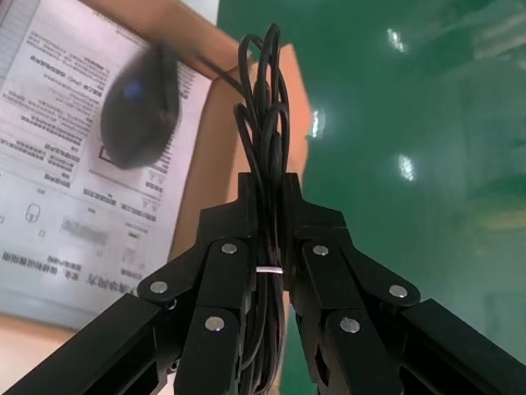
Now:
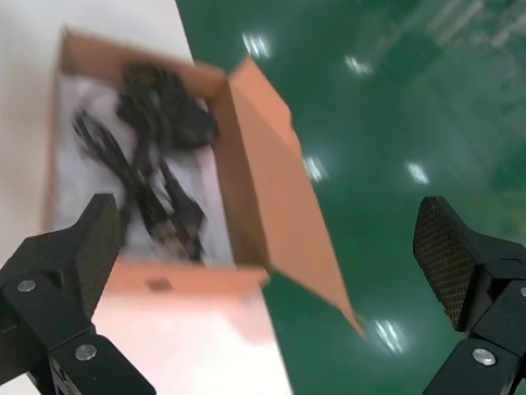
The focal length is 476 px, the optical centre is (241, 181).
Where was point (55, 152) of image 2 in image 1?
out of view
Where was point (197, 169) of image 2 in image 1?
[159, 158]
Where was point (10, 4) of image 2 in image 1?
out of view
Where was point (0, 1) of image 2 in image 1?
out of view
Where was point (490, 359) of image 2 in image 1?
on the gripper
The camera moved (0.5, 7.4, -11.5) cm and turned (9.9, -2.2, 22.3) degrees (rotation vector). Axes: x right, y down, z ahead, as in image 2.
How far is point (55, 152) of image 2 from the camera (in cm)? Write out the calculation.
Same point in image 1: out of view, so can't triangulate
Estimated depth ≈ 40.2 cm
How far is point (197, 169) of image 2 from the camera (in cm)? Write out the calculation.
Same point in image 1: (159, 158)
Lens distortion: small
Without the rotation = (159, 158) rotated by (-9.9, 2.2, -22.3) degrees = (190, 268)
Disparity in y = 268 − 169 = 99 px
Pixels from centre = 268 − 181 = 87 px
Depth = (focal length × move down − pixels from centre × move ahead) / disparity = (476 × 7.4 − 87 × (-11.5)) / 99 = (3522.4 − (-1000.5)) / 99 = 4522.9 / 99 = 45.7 cm
